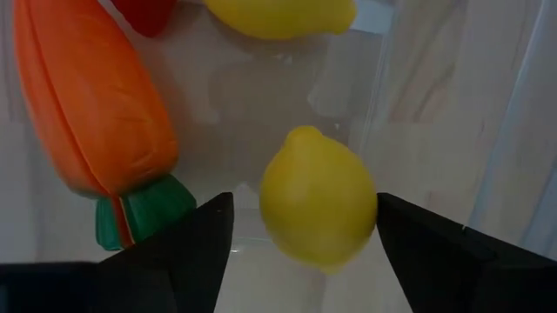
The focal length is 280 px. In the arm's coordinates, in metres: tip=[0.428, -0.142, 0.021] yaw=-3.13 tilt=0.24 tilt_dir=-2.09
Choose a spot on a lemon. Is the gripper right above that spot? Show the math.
Lemon: at (318, 198)
Spot straight below the gripper: (306, 208)
Gap right in the image ≈ 0.001 m
Gap up in the image ≈ 0.008 m
Image right, in the arm's axes = (cos(yaw), sin(yaw)) = (cos(-3.13), sin(-3.13)) = (-1.000, -0.012)
Image up, in the arm's axes = (-sin(yaw), cos(yaw)) = (0.012, -1.000)
Move = gap right * image right + gap up * image up = 0.001 * (-1.000, -0.012) + 0.008 * (0.012, -1.000) = (-0.001, -0.008) m
Target = tip + move = (0.428, -0.142) + (-0.001, -0.008) = (0.427, -0.150) m
Length of the move = sqrt((-0.001)^2 + (-0.008)^2) = 0.008 m
Lined up (within 0.02 m)? 0.008 < 0.02, so yes
